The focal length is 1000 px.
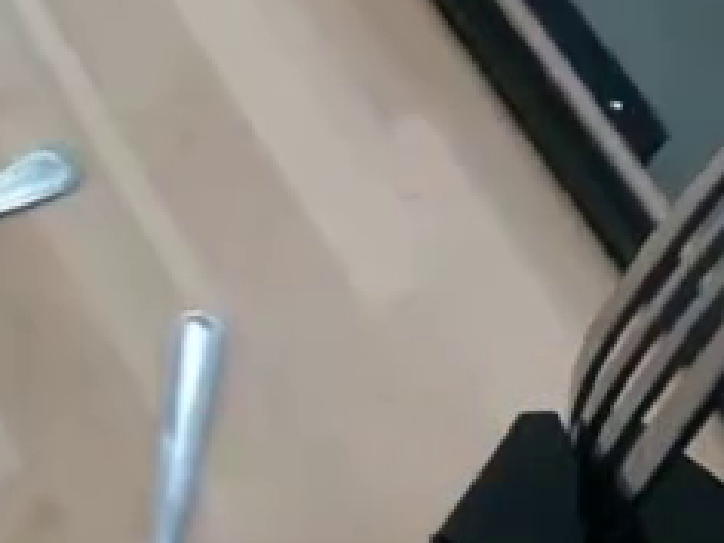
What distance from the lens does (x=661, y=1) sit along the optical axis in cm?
146.1

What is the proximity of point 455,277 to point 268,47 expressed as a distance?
13.2 centimetres

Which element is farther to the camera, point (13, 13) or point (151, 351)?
point (13, 13)

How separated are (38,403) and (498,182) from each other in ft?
0.68

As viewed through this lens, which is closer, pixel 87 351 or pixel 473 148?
pixel 87 351

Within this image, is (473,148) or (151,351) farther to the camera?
(473,148)

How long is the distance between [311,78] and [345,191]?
0.180 ft

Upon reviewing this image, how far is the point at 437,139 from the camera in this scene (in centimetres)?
44.0

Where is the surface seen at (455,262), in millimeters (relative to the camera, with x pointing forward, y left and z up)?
(423, -41, 4)

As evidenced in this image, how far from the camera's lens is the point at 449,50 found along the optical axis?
0.45 meters

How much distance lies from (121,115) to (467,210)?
152mm

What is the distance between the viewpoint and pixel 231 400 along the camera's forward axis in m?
0.40

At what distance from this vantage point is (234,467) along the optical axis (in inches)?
15.62

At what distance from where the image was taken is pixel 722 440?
0.40 metres

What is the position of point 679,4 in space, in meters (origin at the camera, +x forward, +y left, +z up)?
(1.460, -0.476, 0.400)

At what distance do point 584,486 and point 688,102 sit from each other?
1428 mm

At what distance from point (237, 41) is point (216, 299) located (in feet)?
0.39

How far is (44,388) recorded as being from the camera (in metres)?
0.40

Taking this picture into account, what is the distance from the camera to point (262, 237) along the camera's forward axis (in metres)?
0.42

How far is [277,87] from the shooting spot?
44.5cm

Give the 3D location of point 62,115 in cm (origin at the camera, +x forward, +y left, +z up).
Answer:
(43.8, 12.4, 6.5)
